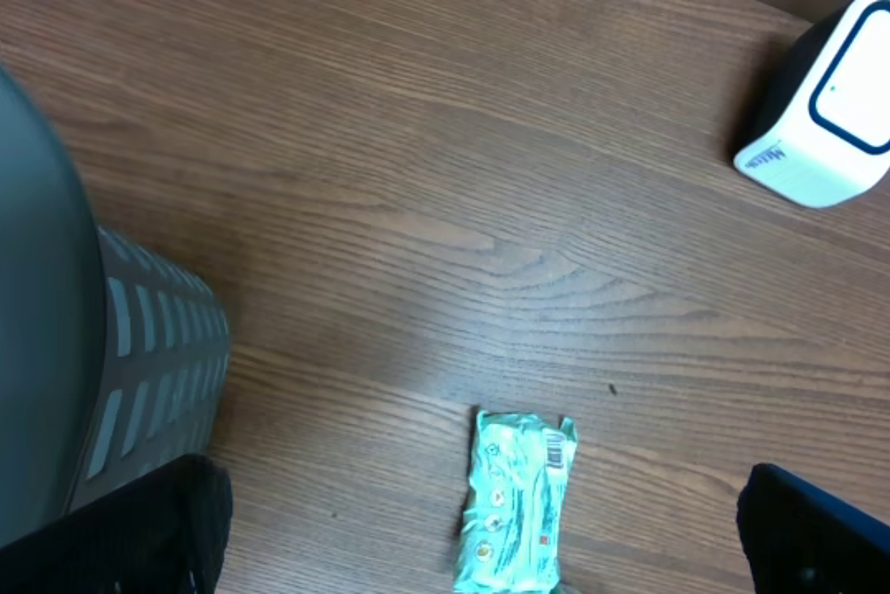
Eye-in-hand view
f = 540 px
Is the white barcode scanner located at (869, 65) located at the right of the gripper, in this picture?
yes

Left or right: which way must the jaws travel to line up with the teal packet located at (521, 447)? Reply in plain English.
The answer is right.

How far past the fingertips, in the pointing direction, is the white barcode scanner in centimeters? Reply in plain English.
Around 31.9 cm forward.

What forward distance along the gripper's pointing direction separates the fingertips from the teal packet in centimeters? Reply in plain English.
Roughly 21.7 cm ahead of the tips.

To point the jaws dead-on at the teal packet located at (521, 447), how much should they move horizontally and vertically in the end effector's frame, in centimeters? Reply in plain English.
It's 3.0 cm right and 18.4 cm down in the gripper's frame.

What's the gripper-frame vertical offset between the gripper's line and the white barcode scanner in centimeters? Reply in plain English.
You need 5.6 cm up.

